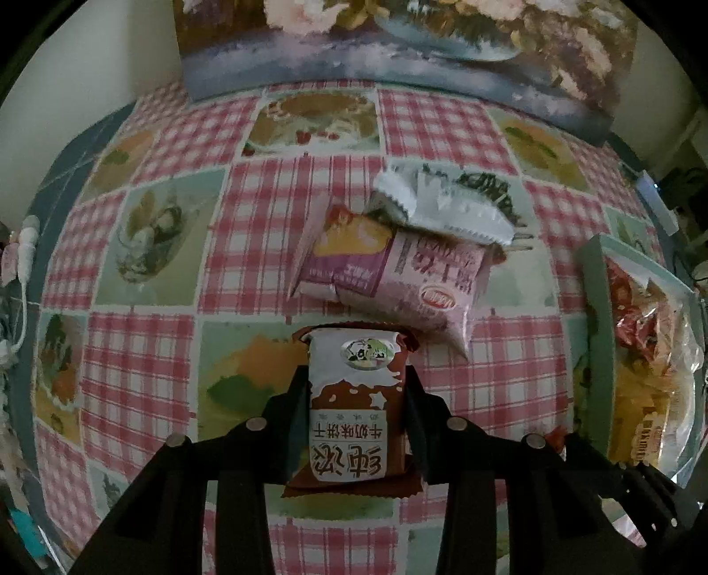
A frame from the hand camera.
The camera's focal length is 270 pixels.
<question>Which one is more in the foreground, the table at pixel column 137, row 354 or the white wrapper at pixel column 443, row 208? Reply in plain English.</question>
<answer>The white wrapper is nearer the lens.</answer>
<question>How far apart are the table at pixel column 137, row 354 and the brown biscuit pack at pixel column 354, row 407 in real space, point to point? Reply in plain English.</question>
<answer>Somewhere around 15.0 cm.</answer>
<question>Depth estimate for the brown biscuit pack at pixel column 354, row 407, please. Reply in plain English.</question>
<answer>Close to 9.9 cm.</answer>
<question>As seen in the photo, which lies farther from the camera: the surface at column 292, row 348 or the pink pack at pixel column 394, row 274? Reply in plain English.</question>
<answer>The surface at column 292, row 348 is farther.</answer>
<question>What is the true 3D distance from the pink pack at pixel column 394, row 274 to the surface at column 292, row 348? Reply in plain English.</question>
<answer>That's roughly 6.7 cm.</answer>
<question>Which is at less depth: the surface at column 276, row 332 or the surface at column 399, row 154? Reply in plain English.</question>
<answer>It looks like the surface at column 276, row 332 is nearer.</answer>
